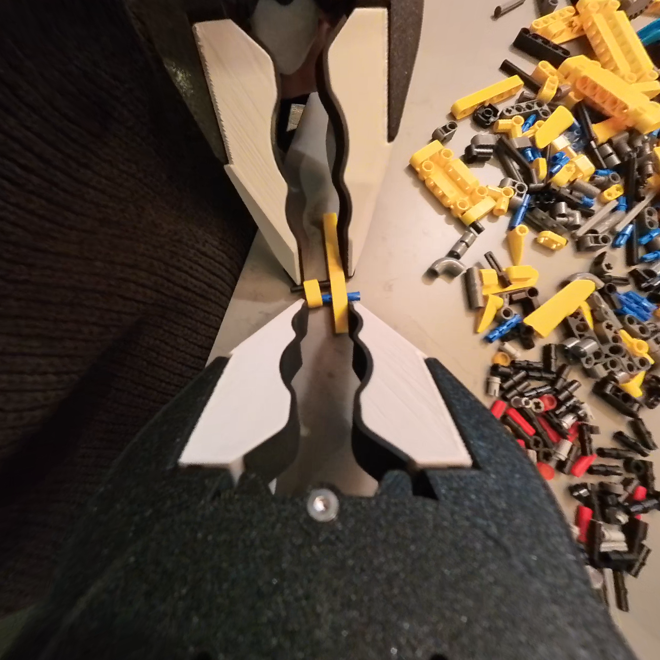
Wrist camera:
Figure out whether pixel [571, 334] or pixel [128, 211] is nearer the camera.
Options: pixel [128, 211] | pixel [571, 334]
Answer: pixel [128, 211]
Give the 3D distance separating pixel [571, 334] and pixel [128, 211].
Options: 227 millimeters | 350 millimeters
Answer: 227 millimeters
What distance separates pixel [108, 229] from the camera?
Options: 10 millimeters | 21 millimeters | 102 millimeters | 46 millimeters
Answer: 102 millimeters
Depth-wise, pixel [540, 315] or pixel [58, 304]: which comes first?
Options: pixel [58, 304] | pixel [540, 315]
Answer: pixel [58, 304]
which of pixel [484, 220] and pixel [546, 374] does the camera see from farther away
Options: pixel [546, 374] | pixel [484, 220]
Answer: pixel [484, 220]
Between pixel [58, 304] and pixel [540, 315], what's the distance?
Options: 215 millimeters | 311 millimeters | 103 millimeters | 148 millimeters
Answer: 215 millimeters
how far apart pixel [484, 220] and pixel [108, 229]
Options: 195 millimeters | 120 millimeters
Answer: 195 millimeters
